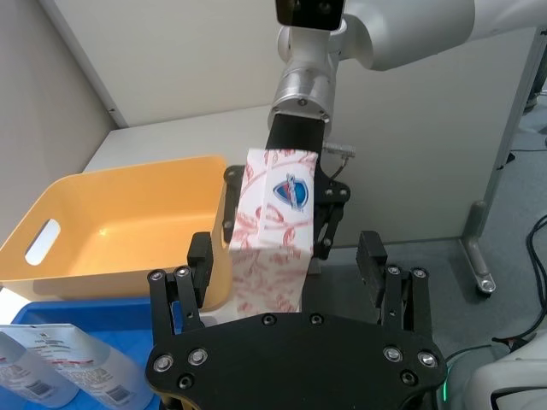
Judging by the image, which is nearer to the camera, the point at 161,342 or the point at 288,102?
the point at 161,342

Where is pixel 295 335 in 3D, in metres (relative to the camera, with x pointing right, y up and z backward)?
(0.007, -0.042, -0.109)

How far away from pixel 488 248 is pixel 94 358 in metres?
1.48

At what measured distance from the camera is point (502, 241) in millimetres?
1373

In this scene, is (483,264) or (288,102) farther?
(483,264)

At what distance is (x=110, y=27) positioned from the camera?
2.250 feet

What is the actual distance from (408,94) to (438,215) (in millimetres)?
528

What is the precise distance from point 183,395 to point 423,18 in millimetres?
389

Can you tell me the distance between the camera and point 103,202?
519 millimetres

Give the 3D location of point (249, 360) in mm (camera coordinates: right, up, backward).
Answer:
(-7, -48, -103)

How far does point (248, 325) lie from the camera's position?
0.11 metres

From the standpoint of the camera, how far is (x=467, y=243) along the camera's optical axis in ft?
4.22

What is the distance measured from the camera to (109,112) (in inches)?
32.92

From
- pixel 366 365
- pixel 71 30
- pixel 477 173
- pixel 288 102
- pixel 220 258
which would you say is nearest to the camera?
pixel 366 365

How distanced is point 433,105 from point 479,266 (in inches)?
27.21

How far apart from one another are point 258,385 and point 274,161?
0.11m

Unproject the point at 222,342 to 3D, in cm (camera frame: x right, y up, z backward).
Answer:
(-1.6, -4.5, -10.9)

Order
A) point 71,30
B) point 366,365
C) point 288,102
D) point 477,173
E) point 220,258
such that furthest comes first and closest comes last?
point 477,173, point 71,30, point 220,258, point 288,102, point 366,365

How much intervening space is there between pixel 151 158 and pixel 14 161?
24.3 centimetres

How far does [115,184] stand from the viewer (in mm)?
497

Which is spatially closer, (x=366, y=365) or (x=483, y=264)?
(x=366, y=365)

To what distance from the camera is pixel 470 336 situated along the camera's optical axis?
1.11 m

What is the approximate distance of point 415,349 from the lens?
0.345 feet
